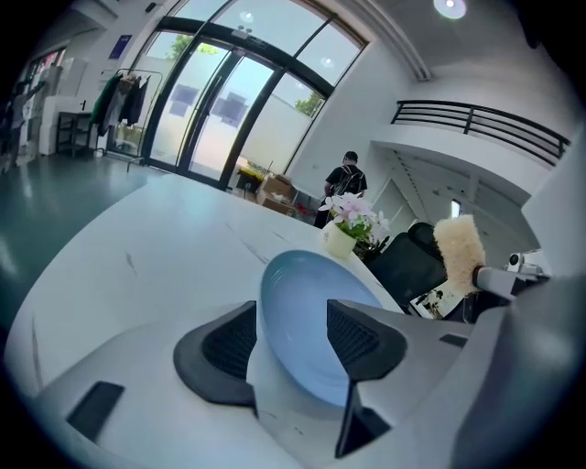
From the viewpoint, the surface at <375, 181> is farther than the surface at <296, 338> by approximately 2.81 metres.
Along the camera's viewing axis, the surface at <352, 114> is 2.00 metres out.
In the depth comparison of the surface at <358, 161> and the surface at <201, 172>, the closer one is the surface at <201, 172>.
